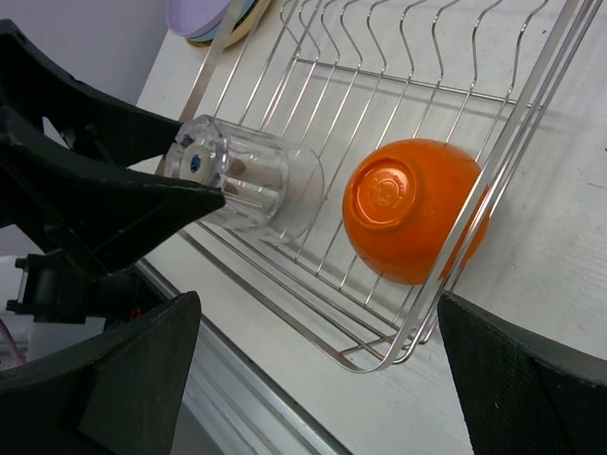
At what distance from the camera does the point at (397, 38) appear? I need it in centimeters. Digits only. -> 40.0
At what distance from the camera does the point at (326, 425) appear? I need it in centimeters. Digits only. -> 35.7
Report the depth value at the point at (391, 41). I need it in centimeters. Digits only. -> 40.4
